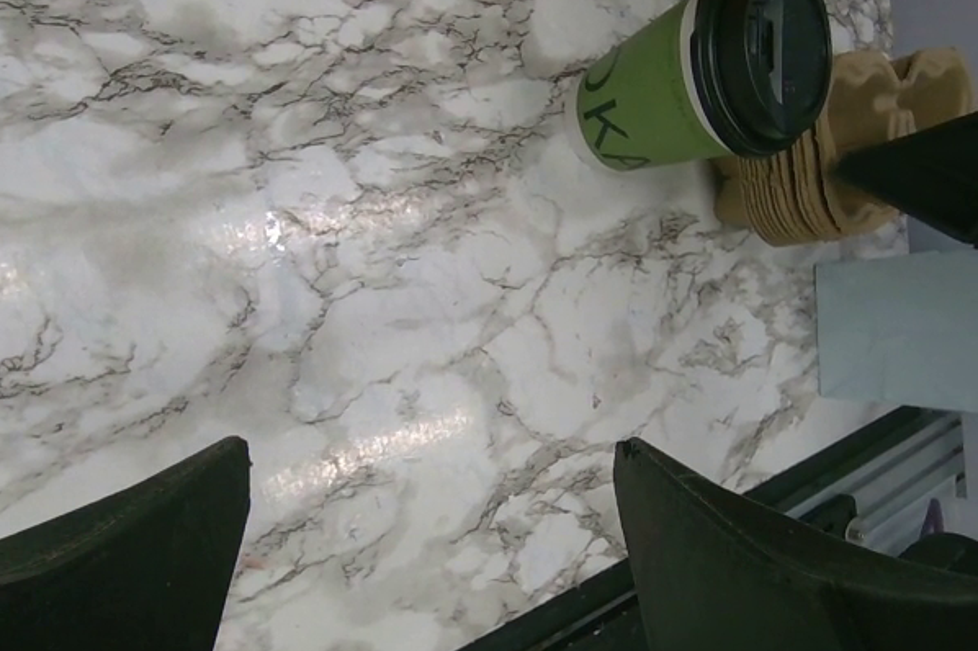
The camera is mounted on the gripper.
Q1. Could you estimate how far the green paper cup is from the camera? I need it in centimeters. Leave out the unit.
A1. 28.4

Q2. How much distance separates the camera from the round black lid? I need it in centimeters. Leave out the unit.
A2. 28.9

Q3. Please say if the green paper cup is on the left or right of the tool.
A3. right

